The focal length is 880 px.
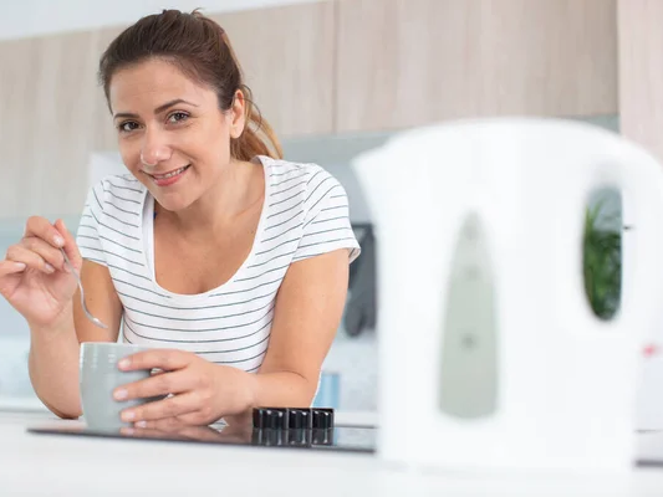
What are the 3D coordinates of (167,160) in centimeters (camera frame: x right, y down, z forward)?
(-26, -14, 137)

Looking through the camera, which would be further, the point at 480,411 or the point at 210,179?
the point at 210,179

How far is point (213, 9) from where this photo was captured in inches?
144

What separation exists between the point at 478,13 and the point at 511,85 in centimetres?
28

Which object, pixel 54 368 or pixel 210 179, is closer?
pixel 54 368

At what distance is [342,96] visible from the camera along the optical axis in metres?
3.05

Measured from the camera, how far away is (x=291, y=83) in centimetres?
312

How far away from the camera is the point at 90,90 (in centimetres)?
347

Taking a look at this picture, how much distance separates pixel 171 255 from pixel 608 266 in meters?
1.53

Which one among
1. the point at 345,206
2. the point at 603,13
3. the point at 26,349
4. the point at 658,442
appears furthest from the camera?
the point at 26,349

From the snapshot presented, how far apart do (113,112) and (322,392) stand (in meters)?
1.98

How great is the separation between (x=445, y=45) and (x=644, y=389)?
1.28 meters

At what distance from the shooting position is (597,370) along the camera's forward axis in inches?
17.8

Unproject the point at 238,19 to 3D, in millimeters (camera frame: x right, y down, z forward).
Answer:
(-345, -849, 3237)

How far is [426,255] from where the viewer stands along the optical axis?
1.54ft

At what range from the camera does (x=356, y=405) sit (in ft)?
10.8

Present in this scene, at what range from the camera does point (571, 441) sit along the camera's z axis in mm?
453

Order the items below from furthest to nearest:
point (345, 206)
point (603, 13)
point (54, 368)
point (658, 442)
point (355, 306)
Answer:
point (355, 306) > point (603, 13) > point (345, 206) > point (54, 368) > point (658, 442)

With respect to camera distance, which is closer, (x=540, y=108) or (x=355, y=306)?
(x=540, y=108)

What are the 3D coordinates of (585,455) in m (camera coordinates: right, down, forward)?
(0.13, 0.11, 0.45)

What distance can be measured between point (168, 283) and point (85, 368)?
0.66 m

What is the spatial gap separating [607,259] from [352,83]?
1.05 metres

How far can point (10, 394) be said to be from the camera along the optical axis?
3.88m
